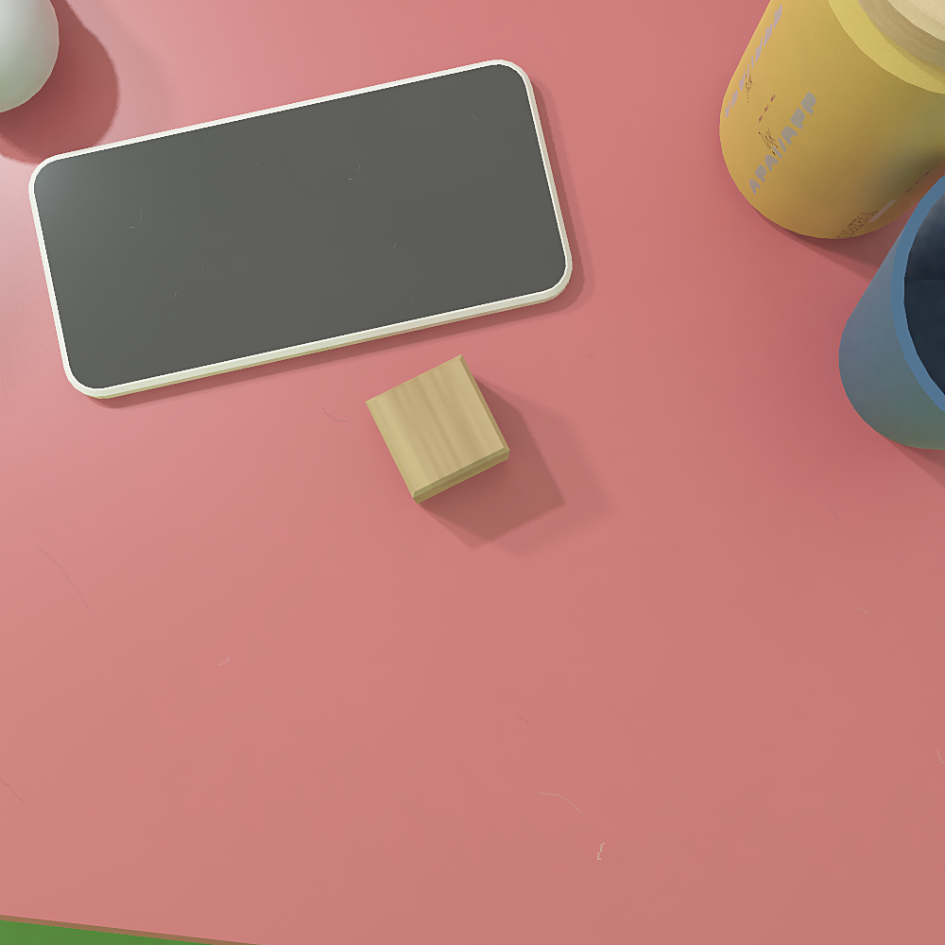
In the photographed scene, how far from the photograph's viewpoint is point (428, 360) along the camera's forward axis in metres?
0.435

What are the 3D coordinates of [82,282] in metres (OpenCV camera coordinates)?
(-0.113, -0.055, 0.429)

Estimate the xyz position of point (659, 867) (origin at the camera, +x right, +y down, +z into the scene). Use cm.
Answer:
(5.3, 11.3, 42.4)

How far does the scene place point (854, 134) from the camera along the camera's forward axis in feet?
1.136

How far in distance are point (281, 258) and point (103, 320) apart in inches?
2.14

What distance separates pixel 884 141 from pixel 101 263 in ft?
0.727

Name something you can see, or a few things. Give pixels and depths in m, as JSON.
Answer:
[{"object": "phone", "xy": [300, 229], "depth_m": 0.430}]

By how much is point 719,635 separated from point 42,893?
0.683 ft

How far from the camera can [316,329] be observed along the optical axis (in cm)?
42.8

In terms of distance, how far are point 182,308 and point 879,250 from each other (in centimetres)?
20.5

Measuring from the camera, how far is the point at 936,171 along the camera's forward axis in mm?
369

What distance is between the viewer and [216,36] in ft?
1.455

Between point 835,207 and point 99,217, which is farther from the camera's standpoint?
point 99,217

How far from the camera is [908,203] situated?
1.332ft

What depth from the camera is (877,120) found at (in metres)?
0.333

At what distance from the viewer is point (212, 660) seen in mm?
429
